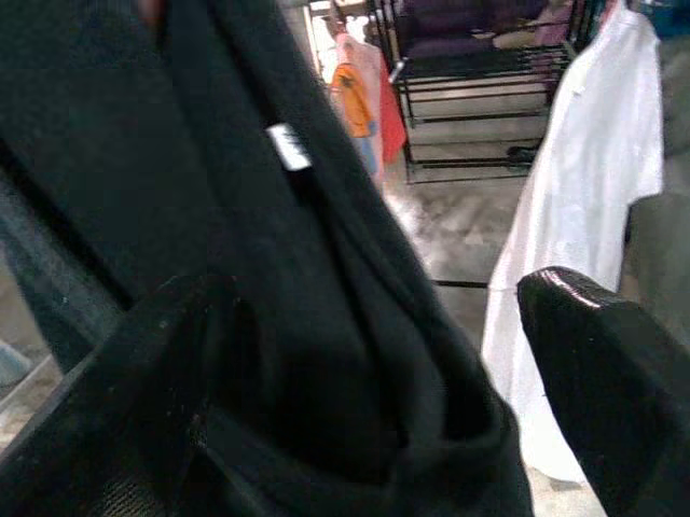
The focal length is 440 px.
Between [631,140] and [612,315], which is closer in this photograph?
[612,315]

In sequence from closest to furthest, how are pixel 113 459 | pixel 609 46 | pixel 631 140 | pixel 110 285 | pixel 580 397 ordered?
pixel 113 459 < pixel 580 397 < pixel 110 285 < pixel 609 46 < pixel 631 140

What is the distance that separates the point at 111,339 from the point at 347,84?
64.4 cm

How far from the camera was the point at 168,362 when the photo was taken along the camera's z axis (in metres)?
0.07

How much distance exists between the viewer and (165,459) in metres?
0.07

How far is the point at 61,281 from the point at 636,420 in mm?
113

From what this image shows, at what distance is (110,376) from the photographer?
6.2 cm

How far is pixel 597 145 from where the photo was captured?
572 mm

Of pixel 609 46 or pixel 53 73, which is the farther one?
pixel 609 46

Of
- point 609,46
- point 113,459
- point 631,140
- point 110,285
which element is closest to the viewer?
point 113,459

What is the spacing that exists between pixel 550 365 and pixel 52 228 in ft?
0.36

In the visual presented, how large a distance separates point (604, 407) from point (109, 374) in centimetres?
7.7

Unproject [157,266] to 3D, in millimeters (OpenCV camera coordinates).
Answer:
(-44, 3, 103)

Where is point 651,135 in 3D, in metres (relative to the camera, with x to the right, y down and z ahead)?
(0.510, -0.200, 0.721)

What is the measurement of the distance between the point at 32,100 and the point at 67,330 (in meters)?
0.05

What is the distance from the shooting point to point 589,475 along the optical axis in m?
0.08

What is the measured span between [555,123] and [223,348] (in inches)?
19.95

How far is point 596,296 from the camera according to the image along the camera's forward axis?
79mm

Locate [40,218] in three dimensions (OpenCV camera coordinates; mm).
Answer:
(-68, -8, 96)

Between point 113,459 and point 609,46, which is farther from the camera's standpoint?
point 609,46

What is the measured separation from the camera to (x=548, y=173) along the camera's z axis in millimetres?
501

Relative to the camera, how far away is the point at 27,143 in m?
0.10

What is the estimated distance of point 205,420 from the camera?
8.3cm
